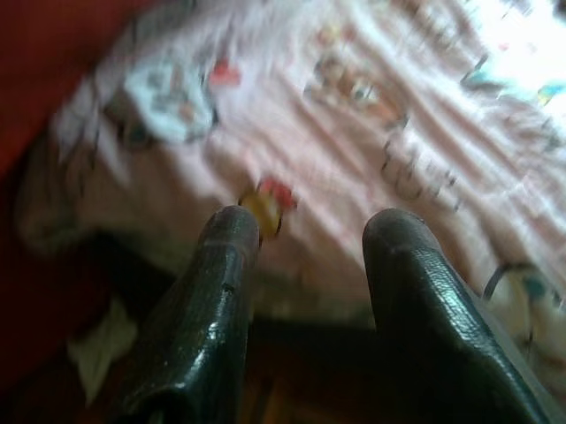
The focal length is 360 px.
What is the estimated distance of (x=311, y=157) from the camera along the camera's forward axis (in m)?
0.521

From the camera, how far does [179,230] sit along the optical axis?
494mm

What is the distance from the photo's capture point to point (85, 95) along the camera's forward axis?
1.891 feet

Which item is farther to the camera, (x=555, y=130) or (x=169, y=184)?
(x=555, y=130)

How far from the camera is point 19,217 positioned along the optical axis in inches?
22.59

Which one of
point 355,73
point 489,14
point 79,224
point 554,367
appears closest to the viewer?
point 554,367

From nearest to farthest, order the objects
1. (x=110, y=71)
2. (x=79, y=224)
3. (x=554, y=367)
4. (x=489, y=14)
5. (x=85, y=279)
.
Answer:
(x=554, y=367), (x=79, y=224), (x=110, y=71), (x=85, y=279), (x=489, y=14)

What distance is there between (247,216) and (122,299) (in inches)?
33.47

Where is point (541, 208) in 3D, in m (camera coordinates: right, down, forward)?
(0.355, -0.004, 0.478)

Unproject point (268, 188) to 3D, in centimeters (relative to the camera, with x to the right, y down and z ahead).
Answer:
(-1.8, -3.1, 47.1)

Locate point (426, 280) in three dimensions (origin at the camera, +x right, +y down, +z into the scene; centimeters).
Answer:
(2.6, 1.2, 6.3)

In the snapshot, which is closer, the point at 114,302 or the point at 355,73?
the point at 355,73

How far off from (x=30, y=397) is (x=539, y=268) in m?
0.989

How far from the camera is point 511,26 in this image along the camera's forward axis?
0.885 metres

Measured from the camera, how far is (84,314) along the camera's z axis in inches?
31.76

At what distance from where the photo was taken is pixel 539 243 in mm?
440

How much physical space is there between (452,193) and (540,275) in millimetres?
140

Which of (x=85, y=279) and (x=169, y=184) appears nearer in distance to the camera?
(x=169, y=184)

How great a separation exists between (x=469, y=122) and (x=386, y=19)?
1.391ft

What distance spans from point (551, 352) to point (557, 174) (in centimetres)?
25.2

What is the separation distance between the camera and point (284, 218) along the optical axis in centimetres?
45.8

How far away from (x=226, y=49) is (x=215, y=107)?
0.163 metres

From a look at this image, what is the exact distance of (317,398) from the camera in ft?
2.639
